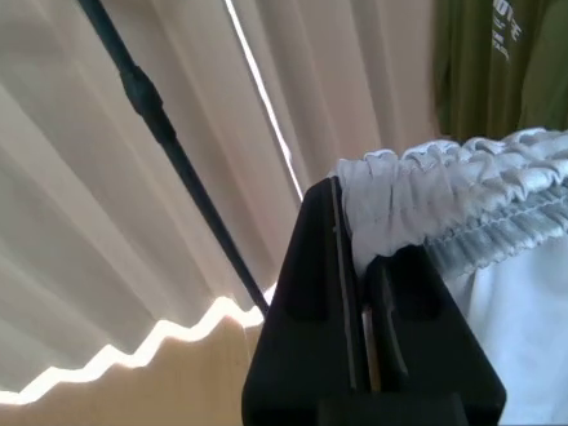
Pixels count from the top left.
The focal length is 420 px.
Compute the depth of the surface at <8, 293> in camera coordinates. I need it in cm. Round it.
approx. 89 cm
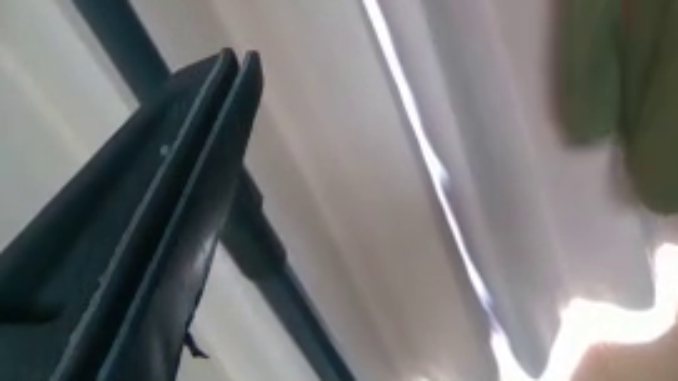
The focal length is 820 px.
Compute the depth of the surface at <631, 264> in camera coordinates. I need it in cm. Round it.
approx. 92 cm
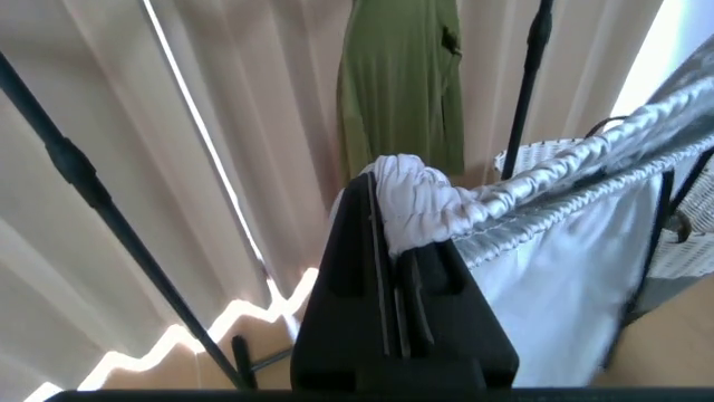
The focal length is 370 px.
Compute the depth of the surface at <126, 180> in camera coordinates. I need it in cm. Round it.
approx. 66 cm
